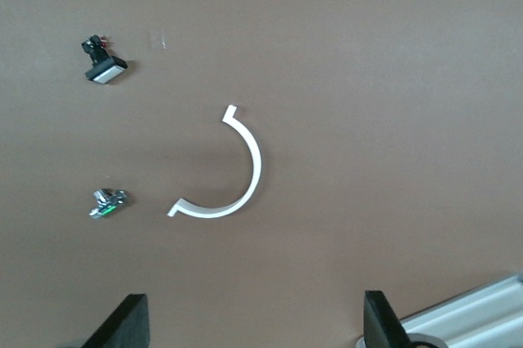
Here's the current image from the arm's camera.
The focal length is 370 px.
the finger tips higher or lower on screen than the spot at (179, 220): lower
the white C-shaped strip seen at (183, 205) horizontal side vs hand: left
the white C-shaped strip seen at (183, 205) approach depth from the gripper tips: 40 centimetres
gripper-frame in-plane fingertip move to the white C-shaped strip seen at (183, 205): left by 14 centimetres and down by 4 centimetres
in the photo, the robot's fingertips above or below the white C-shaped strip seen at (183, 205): below
